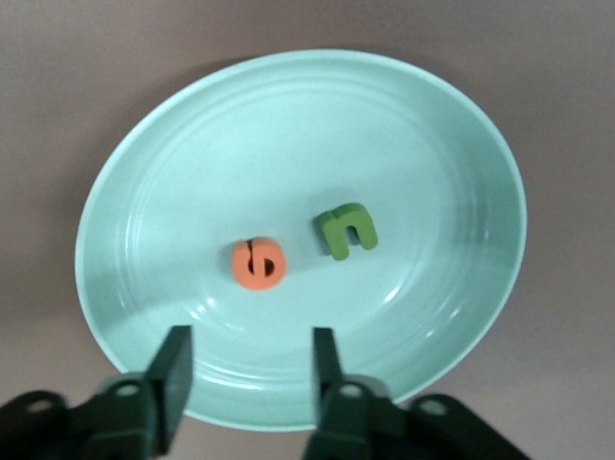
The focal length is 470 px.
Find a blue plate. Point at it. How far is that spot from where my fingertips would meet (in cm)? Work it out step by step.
Where the fingertips would meet: at (254, 354), depth: about 16.4 cm
Blue plate: at (277, 140), depth: about 20.0 cm
Forward = object depth - fingertip depth = 20.0 - 16.4 = 3.6 cm
Right of the fingertips: about 0.8 cm
Down from the fingertips: about -7.9 cm
Straight-line distance = sqrt(forward^2 + right^2 + down^2) = sqrt(3.6^2 + 0.8^2 + (-7.9)^2) = 8.7 cm
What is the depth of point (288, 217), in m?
0.218
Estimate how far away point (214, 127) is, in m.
0.191
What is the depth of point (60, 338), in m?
0.235
